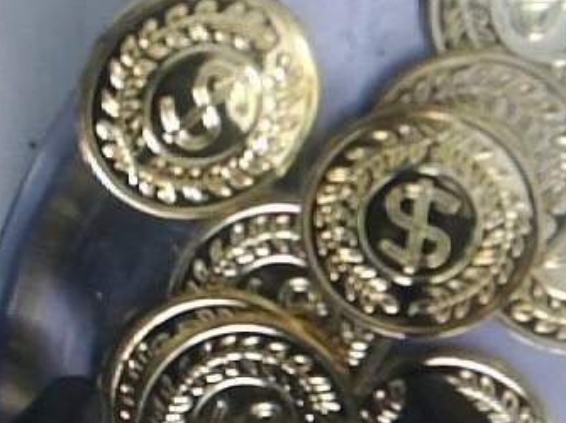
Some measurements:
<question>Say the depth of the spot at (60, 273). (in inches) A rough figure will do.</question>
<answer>Somewhere near 5 inches.</answer>
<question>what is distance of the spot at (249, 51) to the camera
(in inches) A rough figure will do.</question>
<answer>Depth: 5 inches.</answer>
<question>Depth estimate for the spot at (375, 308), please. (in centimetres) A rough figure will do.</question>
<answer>I'd say 13 centimetres.</answer>
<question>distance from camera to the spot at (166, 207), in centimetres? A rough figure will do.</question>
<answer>Approximately 12 centimetres.</answer>
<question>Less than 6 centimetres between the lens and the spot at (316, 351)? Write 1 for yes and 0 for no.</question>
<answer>0</answer>
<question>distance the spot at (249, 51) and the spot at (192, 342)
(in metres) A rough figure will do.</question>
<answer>It's about 0.04 metres.</answer>
